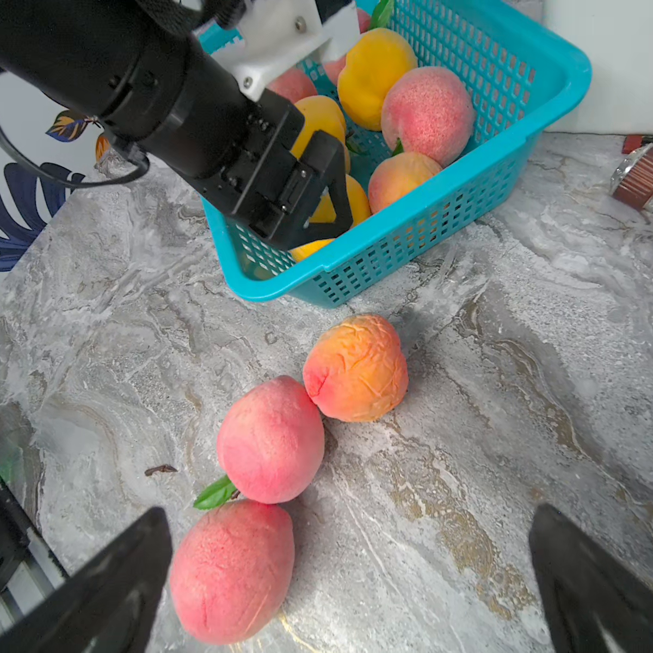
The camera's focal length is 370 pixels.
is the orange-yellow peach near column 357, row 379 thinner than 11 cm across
yes
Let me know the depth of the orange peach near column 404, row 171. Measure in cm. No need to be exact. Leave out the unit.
28
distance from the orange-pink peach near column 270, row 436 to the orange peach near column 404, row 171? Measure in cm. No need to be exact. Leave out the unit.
20
